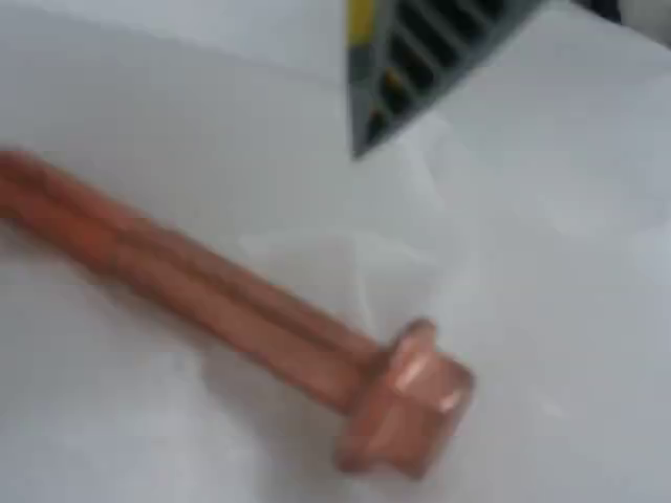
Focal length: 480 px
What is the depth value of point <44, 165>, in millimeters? 160
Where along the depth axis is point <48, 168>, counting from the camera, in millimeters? 160
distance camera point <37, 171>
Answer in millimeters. 160
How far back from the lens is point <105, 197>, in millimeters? 163
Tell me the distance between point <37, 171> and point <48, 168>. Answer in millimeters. 4
